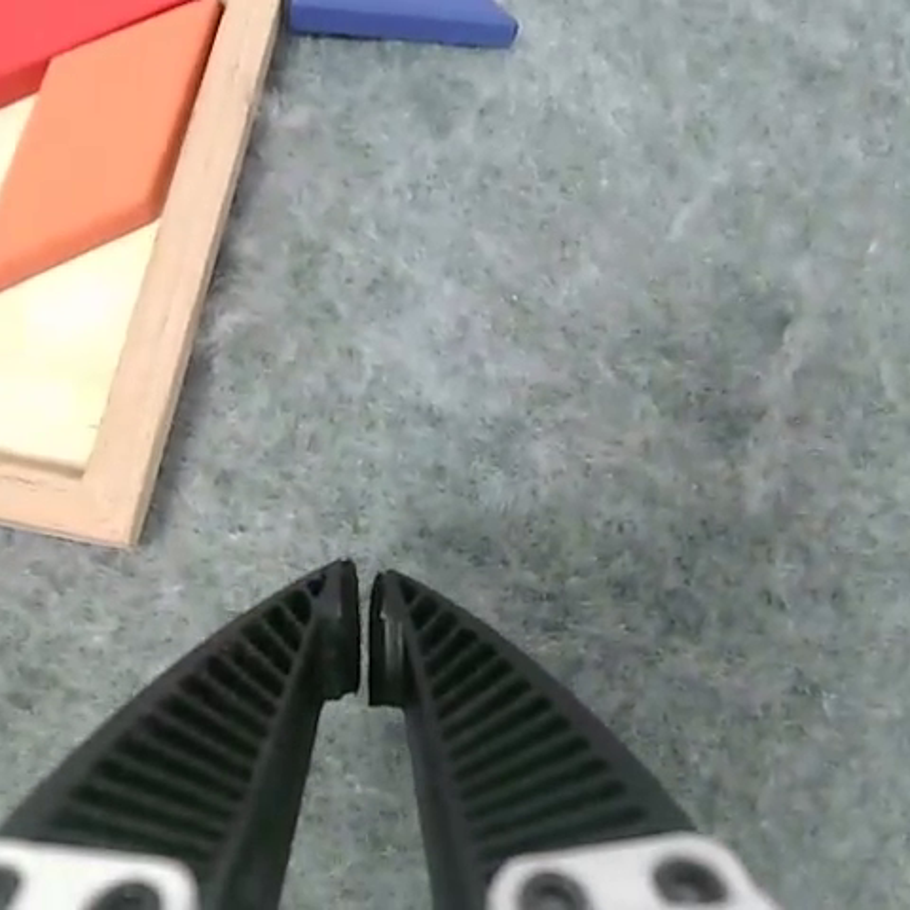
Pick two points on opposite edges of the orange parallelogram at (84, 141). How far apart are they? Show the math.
Actual size ≈ 2.9 cm
Endpoints: (29, 119), (173, 176)
Size in pixels = √((173 - 29)² + (176 - 119)²) = 155 px
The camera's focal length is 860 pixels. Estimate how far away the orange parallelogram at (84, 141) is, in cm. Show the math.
Depth = focal length · actual size / size in pixels = 860 · 2.9 / 155 = 16.1 cm
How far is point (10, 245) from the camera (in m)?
0.160
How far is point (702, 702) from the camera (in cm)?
16.3
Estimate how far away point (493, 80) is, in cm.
18.8
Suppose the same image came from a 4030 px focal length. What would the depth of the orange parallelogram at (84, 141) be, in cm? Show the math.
Depth = focal length · actual size / size in pixels = 4030 · 2.9 / 155 = 75.4 cm
